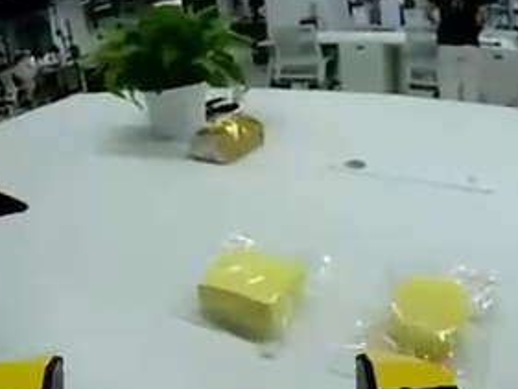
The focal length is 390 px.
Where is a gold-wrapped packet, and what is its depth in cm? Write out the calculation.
Position in the image: (229, 137)
Endpoints: (191, 156), (260, 121)
Span in pixels = sqrt((260 - 191)^2 + (156 - 121)^2) = 77 px
True span: about 16.1 cm
Distance = focal length * true span / span in pixels = 390 * 16.1 / 77 = 81.5 cm
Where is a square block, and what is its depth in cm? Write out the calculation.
Position in the image: (253, 288)
Endpoints: (205, 272), (296, 308)
Span in pixels = sqrt((296 - 205)^2 + (308 - 272)^2) = 98 px
True span: about 9.6 cm
Distance = focal length * true span / span in pixels = 390 * 9.6 / 98 = 38.2 cm
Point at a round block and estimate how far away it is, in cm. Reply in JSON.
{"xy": [428, 312], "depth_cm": 28.1}
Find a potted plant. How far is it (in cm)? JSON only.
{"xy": [170, 58], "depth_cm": 79.0}
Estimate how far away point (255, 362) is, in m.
0.318
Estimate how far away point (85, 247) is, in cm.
54.2
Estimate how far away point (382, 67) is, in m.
2.902
